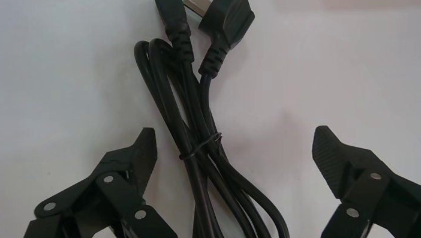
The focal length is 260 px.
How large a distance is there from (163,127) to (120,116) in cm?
2.5

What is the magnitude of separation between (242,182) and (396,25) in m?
0.20

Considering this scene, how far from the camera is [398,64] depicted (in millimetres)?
218

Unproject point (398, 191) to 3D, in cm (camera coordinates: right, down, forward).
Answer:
(7.1, 2.7, 9.4)

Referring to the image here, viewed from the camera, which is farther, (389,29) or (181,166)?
(389,29)

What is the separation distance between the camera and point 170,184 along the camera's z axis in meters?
0.16

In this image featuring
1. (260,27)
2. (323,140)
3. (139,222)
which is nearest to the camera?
(139,222)

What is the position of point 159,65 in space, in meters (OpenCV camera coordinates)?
(-0.028, -0.029, 0.145)

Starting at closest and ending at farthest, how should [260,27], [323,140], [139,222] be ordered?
[139,222]
[323,140]
[260,27]

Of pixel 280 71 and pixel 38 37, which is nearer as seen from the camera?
pixel 38 37

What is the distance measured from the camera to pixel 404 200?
3.64 inches

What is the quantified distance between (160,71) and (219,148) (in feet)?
0.18

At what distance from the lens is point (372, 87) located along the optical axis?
20.7 cm

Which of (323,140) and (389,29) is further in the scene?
(389,29)

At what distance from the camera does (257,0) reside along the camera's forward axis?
0.613 feet

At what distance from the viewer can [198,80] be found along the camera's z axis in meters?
0.16

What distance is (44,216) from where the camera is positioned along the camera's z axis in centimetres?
8.5

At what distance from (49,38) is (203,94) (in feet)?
0.29

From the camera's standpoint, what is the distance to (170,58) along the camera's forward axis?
0.15 metres

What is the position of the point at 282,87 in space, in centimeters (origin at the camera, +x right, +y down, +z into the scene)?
(5.1, -2.3, 18.5)

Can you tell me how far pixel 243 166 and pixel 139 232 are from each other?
103 mm

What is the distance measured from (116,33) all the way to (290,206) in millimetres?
158

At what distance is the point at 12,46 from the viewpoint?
14.1cm
